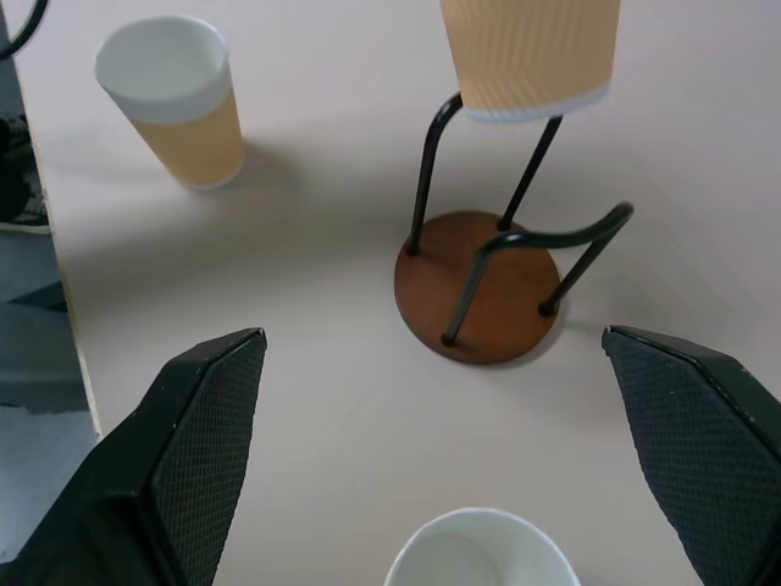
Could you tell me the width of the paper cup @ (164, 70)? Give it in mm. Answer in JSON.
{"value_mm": 66}

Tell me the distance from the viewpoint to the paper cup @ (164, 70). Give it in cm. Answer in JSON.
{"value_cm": 29.0}

